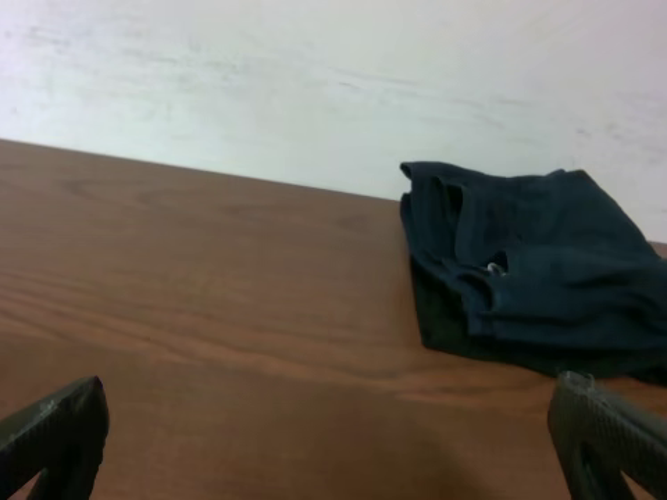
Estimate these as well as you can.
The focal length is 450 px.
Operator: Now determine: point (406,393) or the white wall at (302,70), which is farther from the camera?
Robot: The white wall at (302,70)
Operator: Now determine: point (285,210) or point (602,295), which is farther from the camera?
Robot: Point (285,210)
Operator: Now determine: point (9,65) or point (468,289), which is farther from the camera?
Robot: Point (9,65)
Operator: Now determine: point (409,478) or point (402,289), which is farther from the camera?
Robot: Point (402,289)
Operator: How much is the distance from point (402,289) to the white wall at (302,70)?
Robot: 29.7 centimetres
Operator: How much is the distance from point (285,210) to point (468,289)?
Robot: 26.5 centimetres
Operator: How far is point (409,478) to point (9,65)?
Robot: 66.6 centimetres
